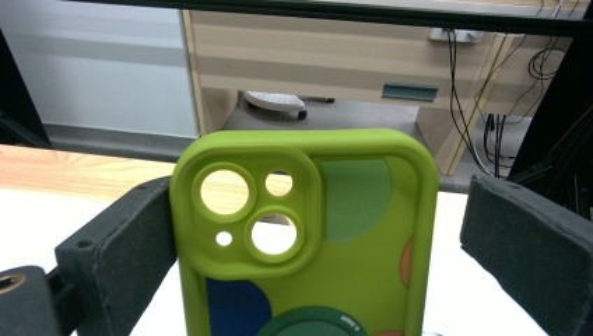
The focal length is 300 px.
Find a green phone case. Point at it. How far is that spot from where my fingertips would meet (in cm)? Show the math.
Where the fingertips would meet: at (319, 190), depth ~ 11.2 cm
Green phone case: at (308, 245), depth ~ 9.0 cm
Ahead = object depth - fingertip depth = 9.0 - 11.2 = -2.2 cm
Right of the fingertips ~ -0.5 cm
Down from the fingertips ~ 1.5 cm
Distance = sqrt(ahead**2 + right**2 + down**2) = sqrt((-2.2)**2 + (-0.5)**2 + 1.5**2) = 2.7 cm
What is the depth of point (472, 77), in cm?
116.4
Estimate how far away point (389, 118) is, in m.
1.90
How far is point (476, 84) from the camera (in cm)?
117.7
